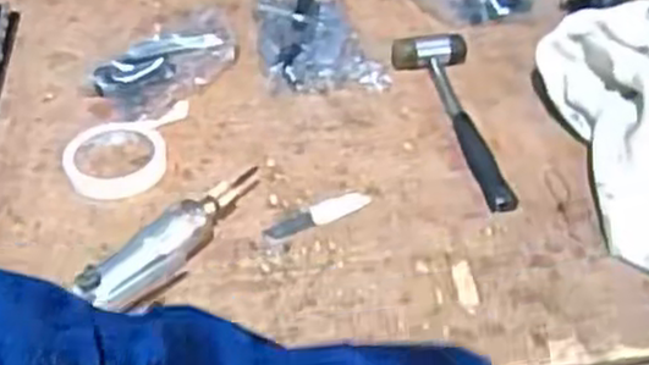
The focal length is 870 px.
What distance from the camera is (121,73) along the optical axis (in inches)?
37.09

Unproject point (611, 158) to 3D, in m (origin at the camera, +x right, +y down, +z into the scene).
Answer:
(0.270, -0.023, 0.815)

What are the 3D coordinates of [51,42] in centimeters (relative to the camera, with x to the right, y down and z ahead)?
(-32.0, -16.5, 102.5)

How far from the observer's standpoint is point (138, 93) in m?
0.927

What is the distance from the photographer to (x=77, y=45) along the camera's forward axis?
1018 millimetres

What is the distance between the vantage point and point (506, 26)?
40.85 inches

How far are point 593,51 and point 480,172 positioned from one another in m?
0.204

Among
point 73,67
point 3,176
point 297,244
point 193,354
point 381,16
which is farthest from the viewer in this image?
point 381,16

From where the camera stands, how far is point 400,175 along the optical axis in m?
0.846

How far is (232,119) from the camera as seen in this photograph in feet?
3.000

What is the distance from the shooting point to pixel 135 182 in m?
0.830

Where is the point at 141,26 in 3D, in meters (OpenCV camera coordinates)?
(-0.218, -0.186, 1.035)

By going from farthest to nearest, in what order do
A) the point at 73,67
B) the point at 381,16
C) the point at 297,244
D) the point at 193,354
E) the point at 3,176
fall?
the point at 381,16 > the point at 73,67 > the point at 3,176 > the point at 297,244 > the point at 193,354

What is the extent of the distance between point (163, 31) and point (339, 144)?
282 mm

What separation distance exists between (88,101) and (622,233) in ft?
1.818

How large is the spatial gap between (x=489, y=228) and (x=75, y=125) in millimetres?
437

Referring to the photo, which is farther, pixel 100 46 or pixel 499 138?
pixel 100 46

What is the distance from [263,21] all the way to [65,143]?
0.964ft

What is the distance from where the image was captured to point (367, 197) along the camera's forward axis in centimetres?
82.1

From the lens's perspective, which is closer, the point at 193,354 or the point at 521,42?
the point at 193,354

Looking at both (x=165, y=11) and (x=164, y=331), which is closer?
(x=164, y=331)

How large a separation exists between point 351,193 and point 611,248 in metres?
0.239

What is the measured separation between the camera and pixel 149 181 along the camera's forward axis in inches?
32.87
